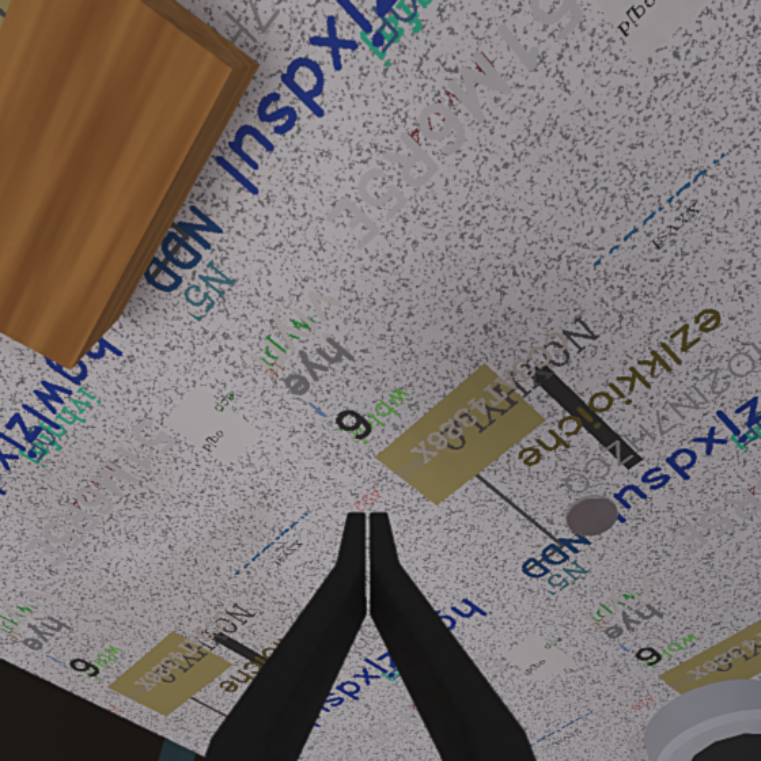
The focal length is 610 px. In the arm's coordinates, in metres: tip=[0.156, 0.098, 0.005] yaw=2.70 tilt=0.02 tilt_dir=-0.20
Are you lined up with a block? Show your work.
Block: at (99, 154)
Going straight down, the gripper lands at: (370, 355)
Gap right in the image ≈ -0.071 m
Gap up in the image ≈ 0.079 m
Image right, in the arm's axes = (cos(yaw), sin(yaw)) = (cos(2.70), sin(2.70)) = (-0.904, 0.427)
Image up, in the arm's axes = (-sin(yaw), cos(yaw)) = (-0.427, -0.904)
Move = gap right * image right + gap up * image up = -0.071 * (-0.904, 0.427) + 0.079 * (-0.427, -0.904) = (0.030, -0.102) m
Goal = tip + move = (0.156, 0.098) + (0.030, -0.102) = (0.186, -0.004) m
Length of the move = sqrt(0.030^2 + (-0.102)^2) = 0.106 m
Lined up (within 0.02 m)? 0.106 >= 0.02, so no
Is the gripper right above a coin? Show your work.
Coin: at (591, 515)
Going straight down, the gripper lands at: (370, 355)
Gap right in the image ≈ 0.098 m
Gap up in the image ≈ -0.077 m
Image right, in the arm's axes = (cos(yaw), sin(yaw)) = (cos(2.70), sin(2.70)) = (-0.904, 0.427)
Image up, in the arm's axes = (-sin(yaw), cos(yaw)) = (-0.427, -0.904)
Move = gap right * image right + gap up * image up = 0.098 * (-0.904, 0.427) + (-0.077) * (-0.427, -0.904) = (-0.056, 0.111) m
Goal = tip + move = (0.156, 0.098) + (-0.056, 0.111) = (0.100, 0.209) m
Length of the move = sqrt((-0.056)^2 + 0.111^2) = 0.124 m
Lined up (within 0.02 m)? 0.124 >= 0.02, so no
